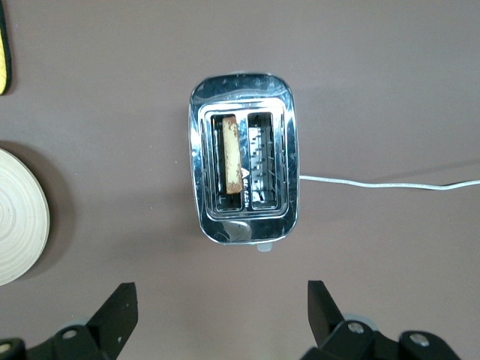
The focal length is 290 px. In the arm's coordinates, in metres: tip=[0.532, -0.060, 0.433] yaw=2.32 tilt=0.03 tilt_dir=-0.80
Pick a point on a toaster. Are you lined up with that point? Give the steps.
Toaster: at (242, 124)
Going straight down, the gripper lands at: (238, 199)
Gap right in the image: about 0.008 m
Gap up in the image: about 0.111 m
Image right, in the arm's axes = (cos(yaw), sin(yaw)) = (cos(2.32), sin(2.32)) = (-0.681, 0.732)
Image up, in the arm's axes = (-sin(yaw), cos(yaw)) = (-0.732, -0.681)
Move = gap right * image right + gap up * image up = 0.008 * (-0.681, 0.732) + 0.111 * (-0.732, -0.681) = (-0.087, -0.070) m
Goal = tip + move = (0.532, -0.060) + (-0.087, -0.070) = (0.445, -0.130) m
Length of the move = sqrt((-0.087)^2 + (-0.070)^2) = 0.112 m
Lined up (within 0.02 m)? 0.112 >= 0.02, so no
